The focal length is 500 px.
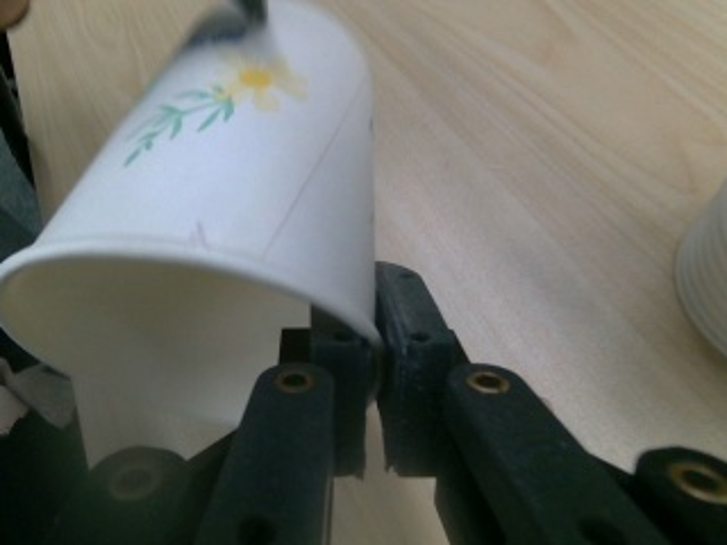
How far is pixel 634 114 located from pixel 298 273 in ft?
0.601

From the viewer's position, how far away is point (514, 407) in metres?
0.066

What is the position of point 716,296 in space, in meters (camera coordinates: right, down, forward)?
(0.098, 0.007, 0.147)

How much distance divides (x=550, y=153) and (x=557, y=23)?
7.2 cm

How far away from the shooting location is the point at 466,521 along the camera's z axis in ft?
0.219

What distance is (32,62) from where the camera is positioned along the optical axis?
0.304 m

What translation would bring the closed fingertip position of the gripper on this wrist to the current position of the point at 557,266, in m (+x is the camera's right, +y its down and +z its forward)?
(0.069, -0.008, 0.066)

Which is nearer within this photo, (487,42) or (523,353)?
(523,353)

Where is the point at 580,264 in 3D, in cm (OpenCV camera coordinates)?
(7.4, -0.3, 17.8)

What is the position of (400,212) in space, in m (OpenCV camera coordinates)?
(0.015, -0.024, 0.200)

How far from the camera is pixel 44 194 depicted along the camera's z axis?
0.246 metres

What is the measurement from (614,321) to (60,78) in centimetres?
32.6

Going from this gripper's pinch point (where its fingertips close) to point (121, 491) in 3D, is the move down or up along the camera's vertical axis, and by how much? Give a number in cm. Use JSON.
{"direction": "down", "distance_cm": 1.7}

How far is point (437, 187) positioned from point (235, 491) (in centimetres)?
16.9

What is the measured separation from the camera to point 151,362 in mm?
94

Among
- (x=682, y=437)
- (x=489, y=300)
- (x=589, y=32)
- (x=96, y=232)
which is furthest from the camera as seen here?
(x=589, y=32)

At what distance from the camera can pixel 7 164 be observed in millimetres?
1452

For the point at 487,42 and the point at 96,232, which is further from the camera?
the point at 487,42

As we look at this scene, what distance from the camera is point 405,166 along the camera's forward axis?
0.210 meters

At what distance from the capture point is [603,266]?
0.577 ft

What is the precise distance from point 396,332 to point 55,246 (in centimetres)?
5.3

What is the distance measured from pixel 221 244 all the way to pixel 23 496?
0.264 m

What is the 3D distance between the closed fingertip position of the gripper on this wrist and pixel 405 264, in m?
0.080

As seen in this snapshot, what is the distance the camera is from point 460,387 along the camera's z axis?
7.0cm

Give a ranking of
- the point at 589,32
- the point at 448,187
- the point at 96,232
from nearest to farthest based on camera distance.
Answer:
1. the point at 96,232
2. the point at 448,187
3. the point at 589,32

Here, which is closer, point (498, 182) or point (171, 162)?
point (171, 162)

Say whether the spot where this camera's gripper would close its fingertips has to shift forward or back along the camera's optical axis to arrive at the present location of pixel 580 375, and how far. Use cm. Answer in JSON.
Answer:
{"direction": "forward", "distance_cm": 4.9}
